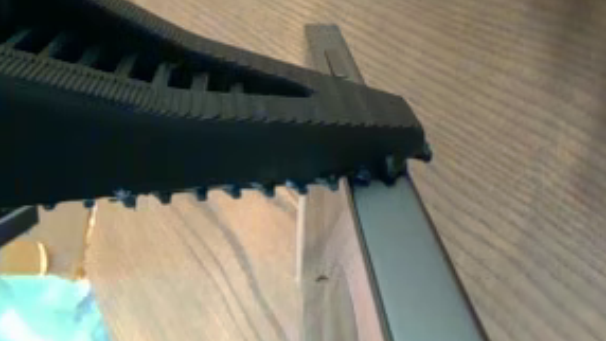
the spot at (583, 37) distance from lens	8.7 inches
the spot at (460, 331) depth from viewpoint	2.9 inches
range to the spot at (549, 297)	8.7 inches
sensor-to-spot at (545, 318) distance	8.7 inches
closer to camera (the spot at (448, 246) vs the spot at (164, 117))	the spot at (164, 117)
the spot at (549, 297) / the spot at (265, 51) distance	9.8 inches
the spot at (448, 246) → the spot at (460, 331) length	7.8 inches
